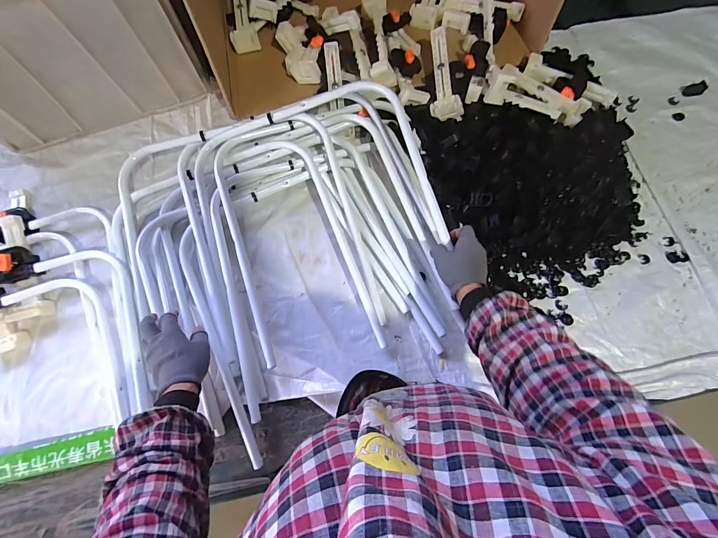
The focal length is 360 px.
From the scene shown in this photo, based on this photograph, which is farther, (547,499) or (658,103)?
(658,103)

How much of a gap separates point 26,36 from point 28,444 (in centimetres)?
71.4

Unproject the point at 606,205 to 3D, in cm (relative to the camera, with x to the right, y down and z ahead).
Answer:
(46.3, -11.8, 68.0)

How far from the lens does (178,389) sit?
1.534 ft

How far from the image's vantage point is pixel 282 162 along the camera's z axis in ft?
2.494

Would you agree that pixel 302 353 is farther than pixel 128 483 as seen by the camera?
Yes

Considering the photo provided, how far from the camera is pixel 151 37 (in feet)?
2.309

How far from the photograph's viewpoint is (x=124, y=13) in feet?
2.157

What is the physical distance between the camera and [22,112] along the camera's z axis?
0.766 m

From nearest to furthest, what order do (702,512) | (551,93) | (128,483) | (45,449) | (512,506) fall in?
1. (512,506)
2. (702,512)
3. (128,483)
4. (45,449)
5. (551,93)

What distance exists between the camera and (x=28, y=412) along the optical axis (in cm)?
62.9

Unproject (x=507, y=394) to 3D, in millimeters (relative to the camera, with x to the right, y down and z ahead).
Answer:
(167, 141, 408)

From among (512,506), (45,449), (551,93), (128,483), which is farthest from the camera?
(551,93)

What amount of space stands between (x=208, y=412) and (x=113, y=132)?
0.691 meters

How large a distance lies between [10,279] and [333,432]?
75.3 cm

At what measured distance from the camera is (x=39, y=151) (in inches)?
33.18

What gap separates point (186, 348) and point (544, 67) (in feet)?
2.910

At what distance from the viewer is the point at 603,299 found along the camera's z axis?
67.0 centimetres

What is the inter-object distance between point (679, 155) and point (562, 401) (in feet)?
2.413

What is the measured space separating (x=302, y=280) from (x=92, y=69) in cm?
60.7

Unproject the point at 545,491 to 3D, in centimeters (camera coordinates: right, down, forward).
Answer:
(10.1, 12.1, 19.8)

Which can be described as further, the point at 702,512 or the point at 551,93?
the point at 551,93

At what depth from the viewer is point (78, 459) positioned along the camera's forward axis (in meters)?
0.595
